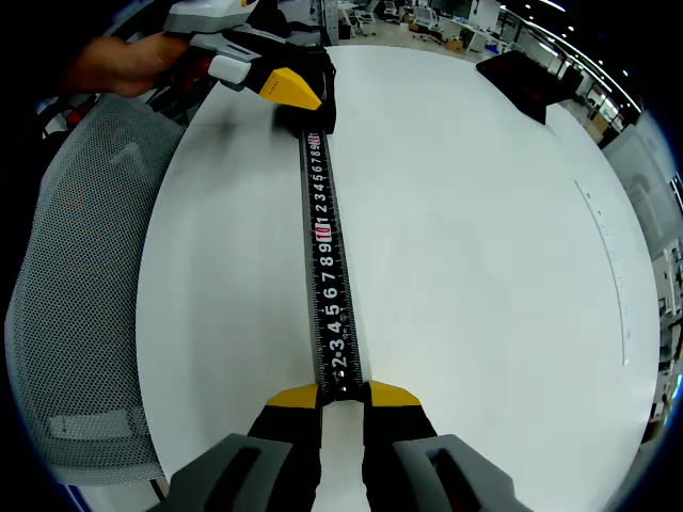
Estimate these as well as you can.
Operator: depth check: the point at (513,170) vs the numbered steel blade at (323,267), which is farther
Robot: the point at (513,170)
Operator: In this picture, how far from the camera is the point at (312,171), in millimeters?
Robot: around 155mm
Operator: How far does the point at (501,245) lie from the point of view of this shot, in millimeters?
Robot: around 149mm
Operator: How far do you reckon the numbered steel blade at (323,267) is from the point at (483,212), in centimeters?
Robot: around 14.0cm
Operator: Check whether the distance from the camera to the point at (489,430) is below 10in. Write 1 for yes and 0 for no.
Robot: 1
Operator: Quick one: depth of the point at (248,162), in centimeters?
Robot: around 18.3cm
